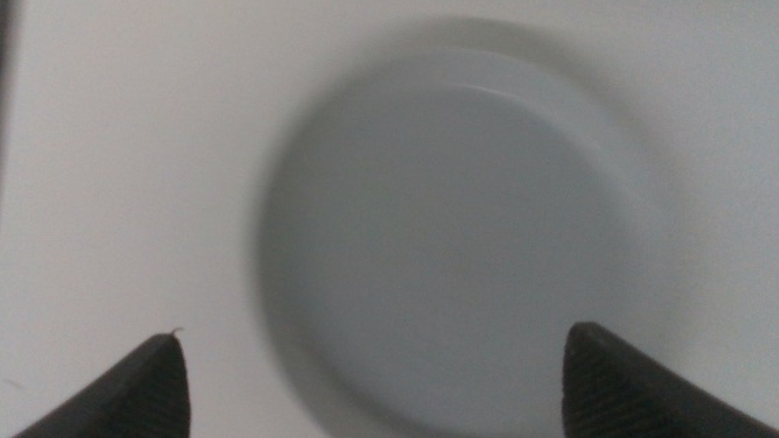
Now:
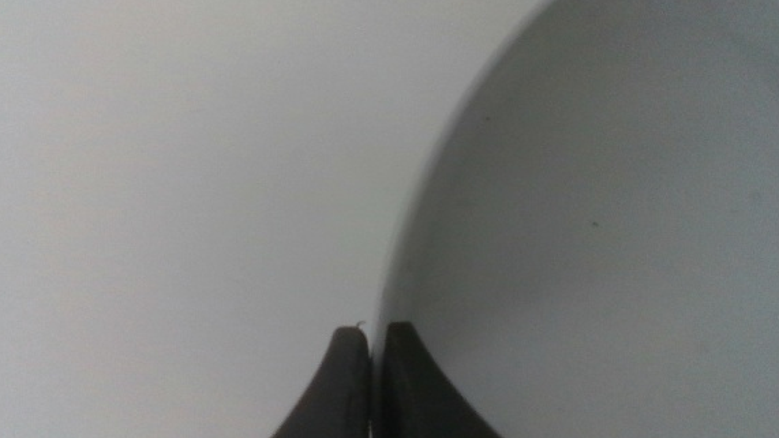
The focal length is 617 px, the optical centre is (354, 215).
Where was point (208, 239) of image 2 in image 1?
[209, 262]
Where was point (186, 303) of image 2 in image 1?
[191, 317]
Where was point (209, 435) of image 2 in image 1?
[211, 432]
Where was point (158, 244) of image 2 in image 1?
[169, 267]
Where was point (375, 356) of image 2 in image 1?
on the gripper
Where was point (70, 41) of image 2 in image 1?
[98, 102]
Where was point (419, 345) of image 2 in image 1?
on the gripper
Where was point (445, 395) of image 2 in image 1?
on the gripper
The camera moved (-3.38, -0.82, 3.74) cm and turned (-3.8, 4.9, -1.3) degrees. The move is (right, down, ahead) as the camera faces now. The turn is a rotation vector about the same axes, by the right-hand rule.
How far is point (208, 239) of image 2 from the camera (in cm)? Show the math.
Same point in image 1: (209, 262)
Lens distortion: small
Corrected for the turn = (209, 262) rotated by (3.8, -4.9, 1.3) degrees = (152, 218)
Disparity in x = 152 − 208 = -56 px
Pixels from centre = 152 − 354 = -202 px
Depth = (focal length × move right − pixels from centre × move ahead) / disparity = (617 × (-3.38) − (-202) × 3.74) / (-56) = (-2085.46 − (-755.48)) / (-56) = -1329.98 / (-56) = 23.7 cm
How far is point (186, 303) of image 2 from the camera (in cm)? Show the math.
Same point in image 1: (191, 317)
Lens distortion: small
Corrected for the turn = (191, 317) rotated by (3.8, -4.9, 1.3) degrees = (133, 273)
Disparity in x = 133 − 186 = -53 px
Pixels from centre = 133 − 354 = -221 px
Depth = (focal length × move right − pixels from centre × move ahead) / disparity = (617 × (-3.38) − (-221) × 3.74) / (-53) = (-2085.46 − (-826.54)) / (-53) = -1258.92 / (-53) = 23.8 cm
